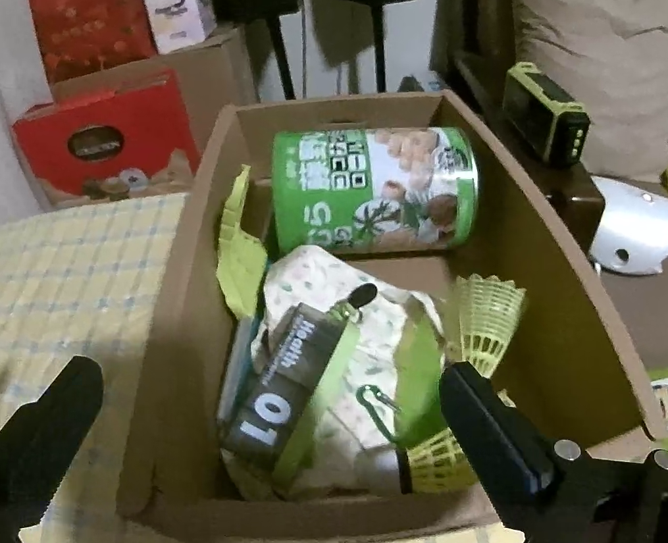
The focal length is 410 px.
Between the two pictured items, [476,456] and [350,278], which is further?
[350,278]

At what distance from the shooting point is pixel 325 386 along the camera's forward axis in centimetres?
22.3

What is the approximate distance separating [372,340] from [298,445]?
0.090 meters

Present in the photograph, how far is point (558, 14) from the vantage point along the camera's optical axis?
611 millimetres

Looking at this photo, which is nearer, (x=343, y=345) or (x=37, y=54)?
(x=343, y=345)

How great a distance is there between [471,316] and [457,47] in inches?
36.49

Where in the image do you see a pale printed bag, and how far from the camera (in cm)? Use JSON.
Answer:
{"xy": [329, 279], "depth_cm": 27.6}

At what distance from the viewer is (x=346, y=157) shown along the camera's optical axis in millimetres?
273

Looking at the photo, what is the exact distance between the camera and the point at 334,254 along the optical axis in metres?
0.304

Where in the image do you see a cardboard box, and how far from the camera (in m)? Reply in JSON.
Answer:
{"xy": [177, 332], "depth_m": 0.184}

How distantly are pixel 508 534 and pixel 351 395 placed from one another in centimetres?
13.2

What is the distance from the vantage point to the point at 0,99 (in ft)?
1.646

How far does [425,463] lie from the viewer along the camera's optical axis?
181 millimetres

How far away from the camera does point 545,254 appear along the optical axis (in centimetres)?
22.9

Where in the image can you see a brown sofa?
[612,70]

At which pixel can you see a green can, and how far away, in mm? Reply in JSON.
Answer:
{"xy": [374, 194], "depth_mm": 272}

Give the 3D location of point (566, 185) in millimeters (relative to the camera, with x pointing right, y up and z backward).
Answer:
(289, 97, -431)

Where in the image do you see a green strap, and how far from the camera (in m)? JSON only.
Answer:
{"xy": [321, 399], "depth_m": 0.218}

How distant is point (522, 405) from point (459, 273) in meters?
0.122

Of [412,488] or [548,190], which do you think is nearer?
[412,488]

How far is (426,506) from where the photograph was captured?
0.126 meters

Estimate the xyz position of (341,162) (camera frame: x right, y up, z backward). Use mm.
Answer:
(6, 74, -271)
